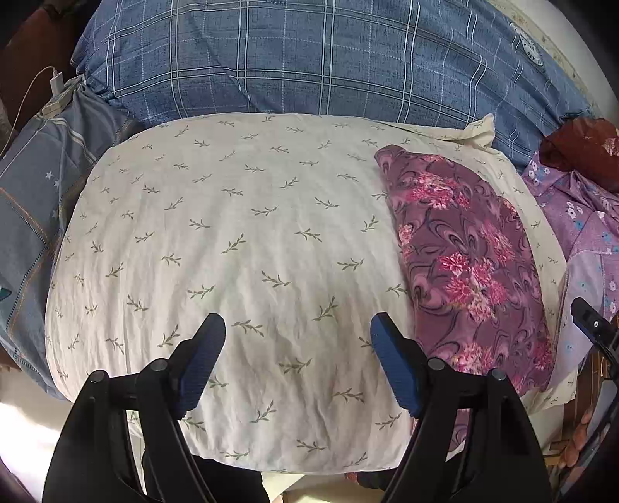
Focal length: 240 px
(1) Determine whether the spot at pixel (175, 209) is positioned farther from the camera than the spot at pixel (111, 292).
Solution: Yes.
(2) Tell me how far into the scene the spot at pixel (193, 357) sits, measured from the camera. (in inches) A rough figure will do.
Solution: 3
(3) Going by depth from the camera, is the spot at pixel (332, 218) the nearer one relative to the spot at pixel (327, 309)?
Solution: No.
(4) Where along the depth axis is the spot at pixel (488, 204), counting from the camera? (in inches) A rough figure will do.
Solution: 8
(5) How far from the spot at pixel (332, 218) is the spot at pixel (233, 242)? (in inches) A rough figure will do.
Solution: 4
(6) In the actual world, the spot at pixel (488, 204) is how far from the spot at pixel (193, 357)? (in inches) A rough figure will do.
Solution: 11
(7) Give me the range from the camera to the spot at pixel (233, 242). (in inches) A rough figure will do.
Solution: 9
